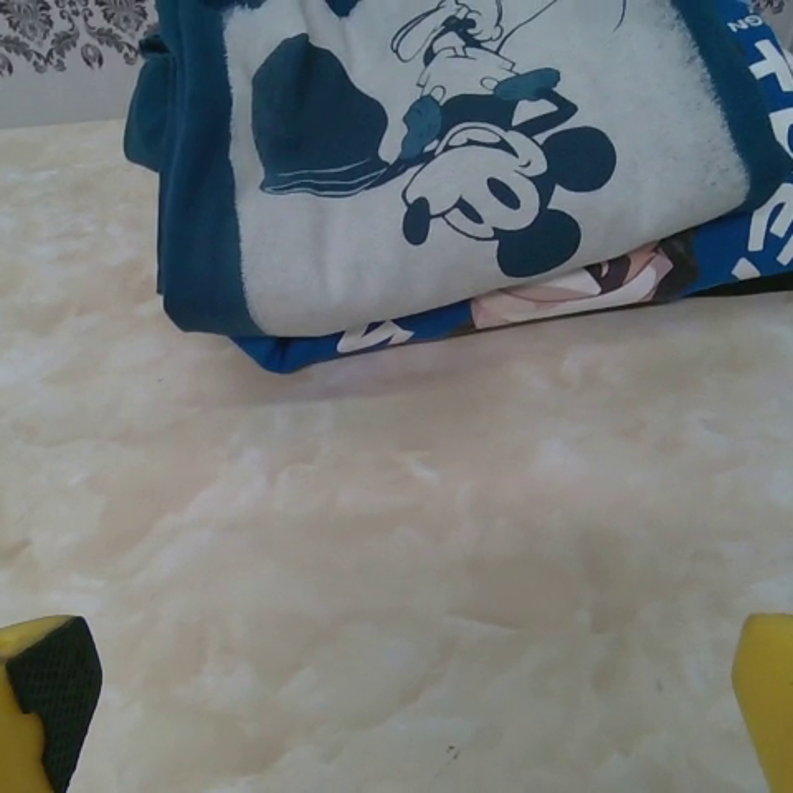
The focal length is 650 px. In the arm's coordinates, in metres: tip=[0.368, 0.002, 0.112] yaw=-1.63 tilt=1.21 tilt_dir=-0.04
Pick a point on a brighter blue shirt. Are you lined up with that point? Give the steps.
Brighter blue shirt: pixel (777, 207)
Where the gripper would land, going straight down: below the image
Offset right in the image ~ 0.142 m
Offset up in the image ~ 0.192 m
Image right, in the arm's axes = (cos(yaw), sin(yaw)) = (cos(-1.63), sin(-1.63)) = (-0.059, -0.998)
Image up, in the arm's axes = (-sin(yaw), cos(yaw)) = (0.998, -0.059)
Move = offset right * image right + offset up * image up = 0.142 * (-0.059, -0.998) + 0.192 * (0.998, -0.059) = (0.183, -0.153) m
New position = tip + move = (0.368, 0.002) + (0.183, -0.153) = (0.551, -0.151) m
Distance to move = sqrt(0.183**2 + (-0.153)**2) = 0.239 m
Lined up (within 0.02 m)? 0.239 >= 0.02, so no
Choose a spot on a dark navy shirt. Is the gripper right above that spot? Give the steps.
Dark navy shirt: pixel (446, 149)
Where the gripper would land, going straight down: below the image
Offset right in the image ~ 0.011 m
Offset up in the image ~ 0.179 m
Image right, in the arm's axes = (cos(yaw), sin(yaw)) = (cos(-1.63), sin(-1.63)) = (-0.059, -0.998)
Image up, in the arm's axes = (-sin(yaw), cos(yaw)) = (0.998, -0.059)
Move = offset right * image right + offset up * image up = 0.011 * (-0.059, -0.998) + 0.179 * (0.998, -0.059) = (0.178, -0.022) m
New position = tip + move = (0.368, 0.002) + (0.178, -0.022) = (0.546, -0.020) m
Distance to move = sqrt(0.178**2 + (-0.022)**2) = 0.179 m
Lined up (within 0.02 m)? 0.179 >= 0.02, so no
